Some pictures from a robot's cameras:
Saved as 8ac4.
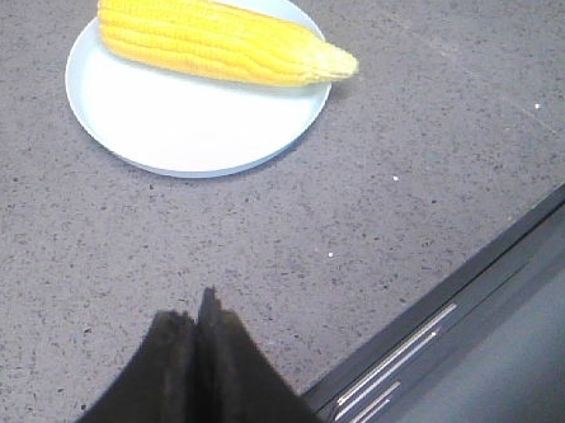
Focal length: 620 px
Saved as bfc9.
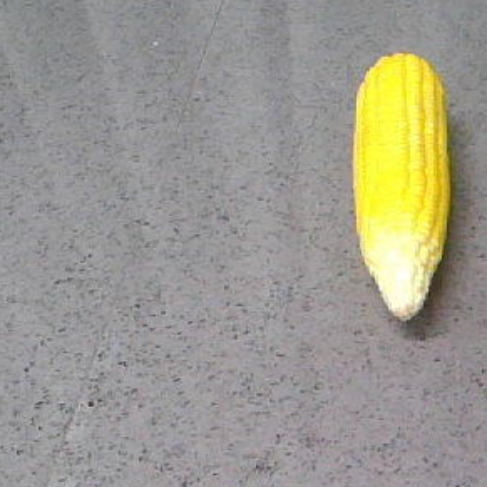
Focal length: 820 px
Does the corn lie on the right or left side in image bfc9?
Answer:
right
